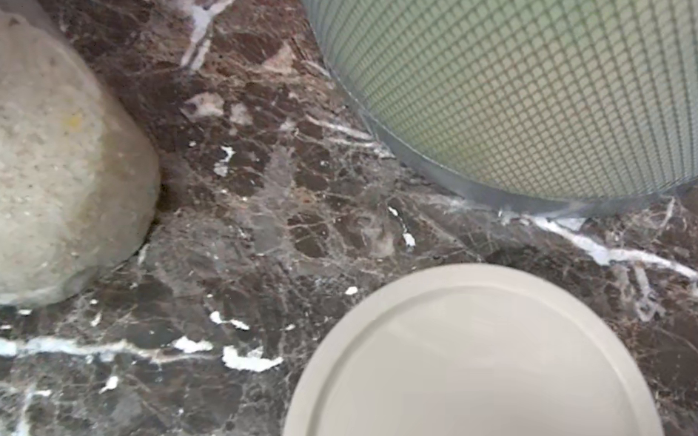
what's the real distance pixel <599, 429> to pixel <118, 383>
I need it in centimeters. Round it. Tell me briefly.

A straight line from pixel <599, 429> to pixel <118, 383> would be 16 centimeters long.

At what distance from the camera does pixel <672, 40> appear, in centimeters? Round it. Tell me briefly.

Measured from the camera, pixel <672, 40> is 10 centimeters away.

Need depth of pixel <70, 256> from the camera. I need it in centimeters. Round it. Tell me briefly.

From the lens, pixel <70, 256> is about 18 centimeters away.

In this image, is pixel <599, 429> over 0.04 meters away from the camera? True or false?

true

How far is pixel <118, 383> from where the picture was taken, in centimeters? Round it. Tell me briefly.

Pixel <118, 383> has a depth from the camera of 19 centimeters.

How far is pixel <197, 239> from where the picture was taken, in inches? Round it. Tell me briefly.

Pixel <197, 239> is at a depth of 8 inches.

